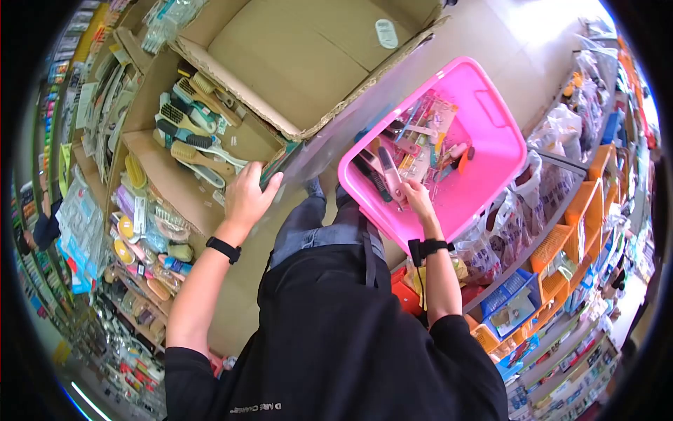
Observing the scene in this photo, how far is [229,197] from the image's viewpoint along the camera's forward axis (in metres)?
0.373

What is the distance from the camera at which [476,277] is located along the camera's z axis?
114.0 cm

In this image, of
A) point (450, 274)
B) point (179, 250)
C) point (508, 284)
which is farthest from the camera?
point (508, 284)

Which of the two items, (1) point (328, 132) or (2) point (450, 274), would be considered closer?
(2) point (450, 274)

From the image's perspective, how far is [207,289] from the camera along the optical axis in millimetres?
271

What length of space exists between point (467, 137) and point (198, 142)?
0.941 metres

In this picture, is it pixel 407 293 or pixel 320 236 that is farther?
pixel 407 293

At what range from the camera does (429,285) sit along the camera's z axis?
1.361ft

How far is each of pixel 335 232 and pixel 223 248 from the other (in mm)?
309

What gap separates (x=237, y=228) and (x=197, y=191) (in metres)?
0.259

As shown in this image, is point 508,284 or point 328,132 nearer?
point 328,132

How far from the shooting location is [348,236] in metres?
0.548

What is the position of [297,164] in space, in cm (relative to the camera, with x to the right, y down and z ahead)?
(-10.6, -10.7, 52.1)

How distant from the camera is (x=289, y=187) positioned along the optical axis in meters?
1.009

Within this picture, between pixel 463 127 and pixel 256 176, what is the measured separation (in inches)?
31.16

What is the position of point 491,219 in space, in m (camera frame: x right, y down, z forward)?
(0.837, 0.062, 0.976)

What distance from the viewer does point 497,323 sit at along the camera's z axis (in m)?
0.761

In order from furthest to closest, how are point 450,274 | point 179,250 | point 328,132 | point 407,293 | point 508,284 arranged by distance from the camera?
point 407,293
point 508,284
point 179,250
point 328,132
point 450,274

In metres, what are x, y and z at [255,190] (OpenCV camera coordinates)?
(-0.152, -0.031, 0.370)

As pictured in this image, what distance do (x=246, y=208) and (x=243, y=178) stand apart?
56 millimetres

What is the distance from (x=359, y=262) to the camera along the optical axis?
456mm

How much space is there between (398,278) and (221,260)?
105.8 centimetres

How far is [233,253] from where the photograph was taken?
0.342 m
